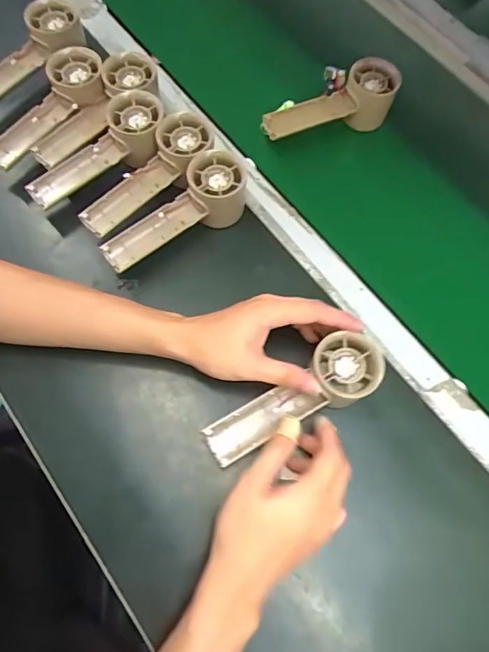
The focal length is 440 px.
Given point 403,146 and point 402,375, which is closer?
point 402,375

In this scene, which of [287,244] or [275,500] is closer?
[275,500]

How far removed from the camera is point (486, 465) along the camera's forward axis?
395 millimetres

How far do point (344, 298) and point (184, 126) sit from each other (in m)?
0.241

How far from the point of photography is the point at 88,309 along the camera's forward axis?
379 millimetres

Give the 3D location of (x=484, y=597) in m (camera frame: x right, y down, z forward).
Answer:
(0.199, 0.225, 0.366)

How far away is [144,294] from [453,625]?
398 millimetres

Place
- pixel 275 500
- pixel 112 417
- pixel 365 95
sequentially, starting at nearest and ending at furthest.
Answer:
pixel 275 500, pixel 112 417, pixel 365 95

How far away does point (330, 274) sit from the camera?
1.512ft

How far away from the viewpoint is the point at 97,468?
0.375 meters

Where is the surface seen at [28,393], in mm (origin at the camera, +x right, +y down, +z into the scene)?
(-195, 61, 398)

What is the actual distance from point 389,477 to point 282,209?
290 millimetres

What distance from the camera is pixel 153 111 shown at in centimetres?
46.1

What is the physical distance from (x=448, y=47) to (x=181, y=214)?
1.475ft

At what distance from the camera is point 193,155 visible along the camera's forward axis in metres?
0.433

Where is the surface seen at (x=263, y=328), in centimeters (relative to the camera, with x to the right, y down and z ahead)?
(1.5, 0.2, 35.6)

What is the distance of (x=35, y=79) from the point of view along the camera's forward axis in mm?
511

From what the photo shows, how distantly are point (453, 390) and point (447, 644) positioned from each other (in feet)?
0.682

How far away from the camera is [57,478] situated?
1.211ft

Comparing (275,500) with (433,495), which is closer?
(275,500)

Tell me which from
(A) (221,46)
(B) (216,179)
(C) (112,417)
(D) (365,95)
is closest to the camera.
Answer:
(C) (112,417)

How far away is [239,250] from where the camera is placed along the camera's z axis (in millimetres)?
465

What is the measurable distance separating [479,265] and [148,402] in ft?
1.475
